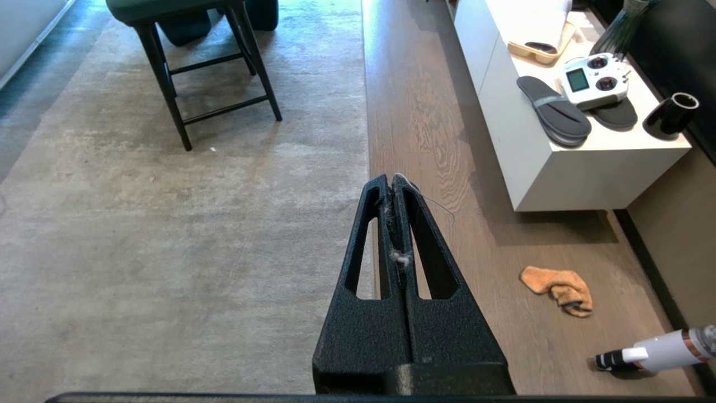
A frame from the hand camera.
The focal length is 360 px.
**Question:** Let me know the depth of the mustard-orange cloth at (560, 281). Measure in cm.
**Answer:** Around 112.9 cm.

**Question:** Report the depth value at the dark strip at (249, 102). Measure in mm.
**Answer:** I'd estimate 1479 mm.

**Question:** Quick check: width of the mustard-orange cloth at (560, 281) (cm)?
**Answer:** Best guess: 10.0 cm.

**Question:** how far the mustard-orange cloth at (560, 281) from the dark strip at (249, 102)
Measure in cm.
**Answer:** About 131.5 cm apart.

